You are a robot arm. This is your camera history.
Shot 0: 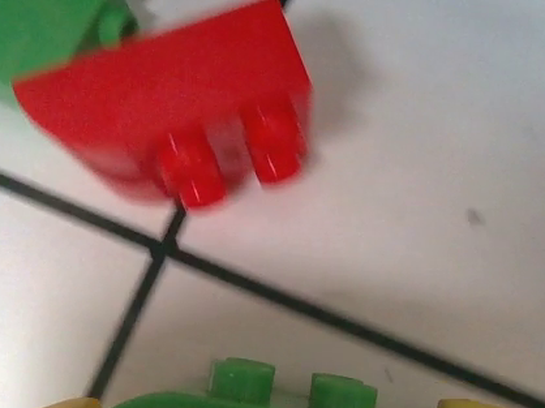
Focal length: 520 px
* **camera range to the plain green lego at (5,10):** 111 millimetres.
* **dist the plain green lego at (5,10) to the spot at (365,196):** 87 millimetres.
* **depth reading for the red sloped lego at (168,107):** 85 millimetres.
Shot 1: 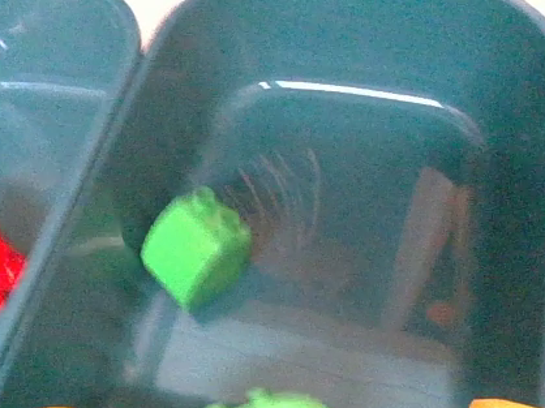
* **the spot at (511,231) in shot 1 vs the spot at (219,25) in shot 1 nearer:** The spot at (511,231) in shot 1.
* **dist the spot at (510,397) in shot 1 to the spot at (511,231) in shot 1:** 69 millimetres.
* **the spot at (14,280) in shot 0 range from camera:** 109 millimetres.
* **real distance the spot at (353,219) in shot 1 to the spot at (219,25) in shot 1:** 109 millimetres.
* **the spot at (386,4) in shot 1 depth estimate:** 231 millimetres.
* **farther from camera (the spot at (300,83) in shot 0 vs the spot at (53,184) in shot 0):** The spot at (53,184) in shot 0.
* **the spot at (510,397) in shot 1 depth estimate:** 158 millimetres.
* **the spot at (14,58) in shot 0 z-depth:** 108 millimetres.
